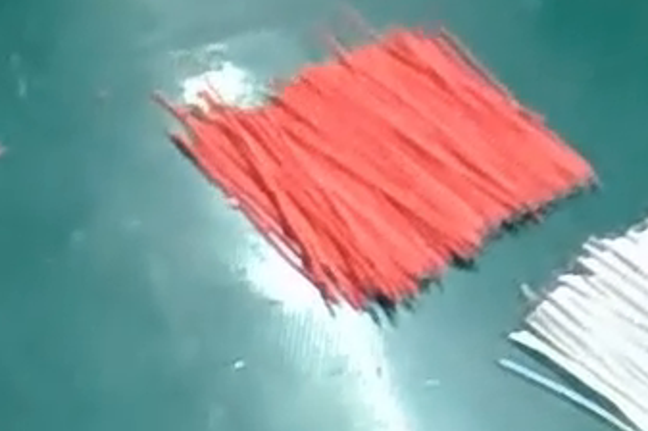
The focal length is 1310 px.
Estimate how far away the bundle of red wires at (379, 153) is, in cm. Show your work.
Endpoints: (167, 106), (591, 177)
True size ≈ 13.9 cm
Apparent size = √((591 - 167)² + (177 - 106)²) = 430 px
Distance from the camera = focal length · true size / apparent size = 1310 · 13.9 / 430 = 42.3 cm
